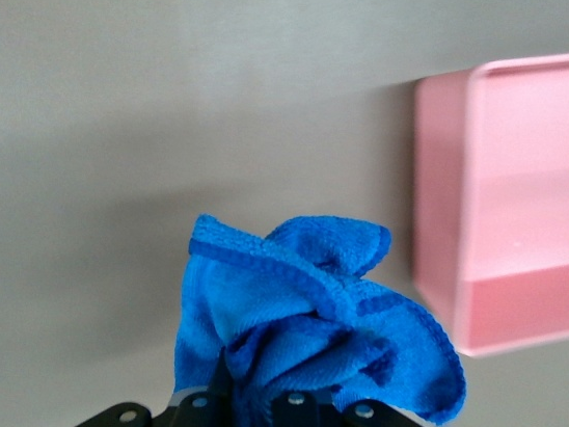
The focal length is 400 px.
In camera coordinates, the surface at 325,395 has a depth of 12 cm.
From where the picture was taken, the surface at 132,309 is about 39 cm away.
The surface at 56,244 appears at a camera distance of 35 cm.
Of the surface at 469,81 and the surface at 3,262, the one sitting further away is the surface at 3,262.
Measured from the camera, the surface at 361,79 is 35 cm away.
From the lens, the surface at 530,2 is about 36 cm away.
